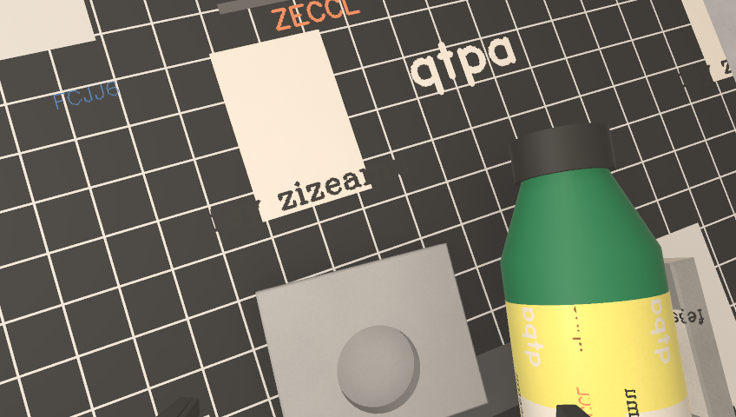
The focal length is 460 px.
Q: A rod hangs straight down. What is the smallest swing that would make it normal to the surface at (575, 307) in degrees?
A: 40 deg.
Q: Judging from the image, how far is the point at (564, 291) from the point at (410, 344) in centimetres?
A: 5 cm.
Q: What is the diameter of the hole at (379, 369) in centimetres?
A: 3 cm.
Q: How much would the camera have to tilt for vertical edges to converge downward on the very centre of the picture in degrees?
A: 13 deg.
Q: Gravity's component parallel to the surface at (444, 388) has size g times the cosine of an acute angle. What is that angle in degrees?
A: 90 deg.
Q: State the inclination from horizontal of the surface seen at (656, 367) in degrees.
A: 5 deg.
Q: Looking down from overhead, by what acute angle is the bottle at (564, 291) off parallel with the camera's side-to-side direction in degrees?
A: 84 deg.
